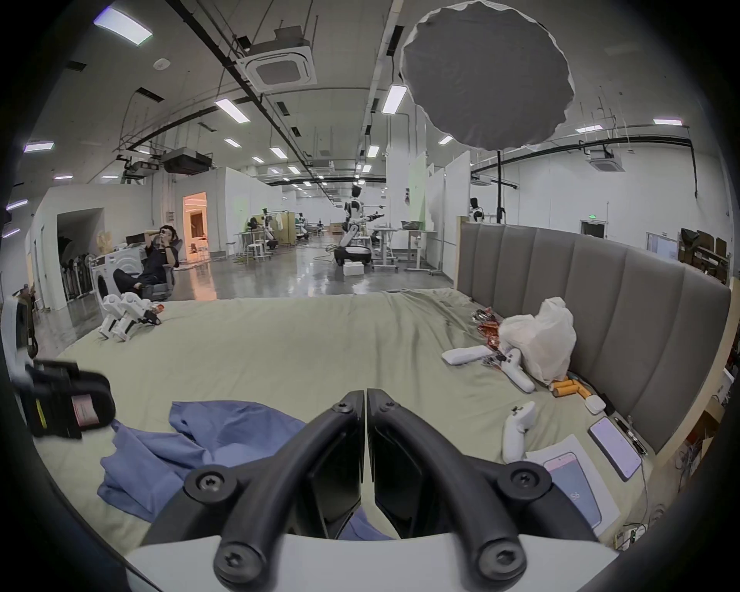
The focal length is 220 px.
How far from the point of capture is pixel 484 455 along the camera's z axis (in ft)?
0.861

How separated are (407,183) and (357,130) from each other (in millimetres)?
2701

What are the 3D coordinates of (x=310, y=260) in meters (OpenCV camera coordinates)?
(-1.330, -0.801, 4.732)

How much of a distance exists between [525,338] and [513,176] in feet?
27.222

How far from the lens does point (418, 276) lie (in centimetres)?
346.0

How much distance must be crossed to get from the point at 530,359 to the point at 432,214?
146.26 inches

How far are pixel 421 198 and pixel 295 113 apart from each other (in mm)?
4992

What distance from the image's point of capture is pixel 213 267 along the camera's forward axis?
4605mm

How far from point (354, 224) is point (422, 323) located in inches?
140.14

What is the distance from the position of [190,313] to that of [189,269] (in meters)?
5.651

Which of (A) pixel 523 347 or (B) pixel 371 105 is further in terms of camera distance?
(B) pixel 371 105

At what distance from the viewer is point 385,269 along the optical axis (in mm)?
3901

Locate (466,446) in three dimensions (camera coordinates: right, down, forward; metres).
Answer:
(0.159, 0.249, 0.287)

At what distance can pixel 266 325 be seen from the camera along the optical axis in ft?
2.335

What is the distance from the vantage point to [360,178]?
20.620 feet

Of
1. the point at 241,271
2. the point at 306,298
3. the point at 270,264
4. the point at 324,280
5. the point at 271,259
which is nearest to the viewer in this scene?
the point at 306,298

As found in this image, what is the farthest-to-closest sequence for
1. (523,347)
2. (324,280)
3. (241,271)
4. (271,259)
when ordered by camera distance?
(271,259), (241,271), (324,280), (523,347)

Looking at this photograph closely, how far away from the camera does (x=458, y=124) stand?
828mm

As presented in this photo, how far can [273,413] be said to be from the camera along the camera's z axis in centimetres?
34.8

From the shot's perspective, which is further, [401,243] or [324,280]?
[401,243]

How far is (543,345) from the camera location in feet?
1.241

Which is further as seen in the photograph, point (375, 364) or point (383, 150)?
point (383, 150)

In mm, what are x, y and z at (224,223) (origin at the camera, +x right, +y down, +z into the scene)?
(-4316, -2162, 5348)
